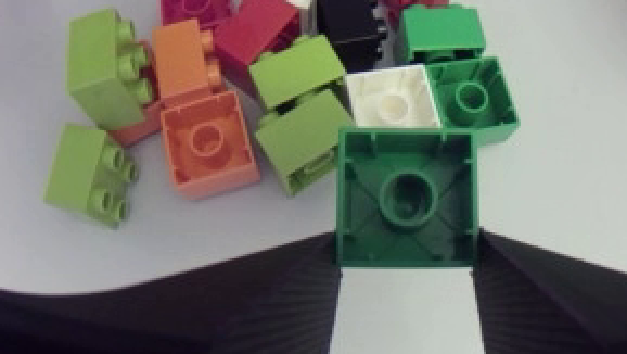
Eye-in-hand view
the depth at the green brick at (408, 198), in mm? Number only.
108

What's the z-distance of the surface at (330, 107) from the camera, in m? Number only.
0.172

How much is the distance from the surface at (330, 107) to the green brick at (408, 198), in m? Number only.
0.072

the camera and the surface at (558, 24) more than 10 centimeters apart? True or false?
true

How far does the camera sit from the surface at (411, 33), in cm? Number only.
18.0

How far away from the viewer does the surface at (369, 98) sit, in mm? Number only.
184

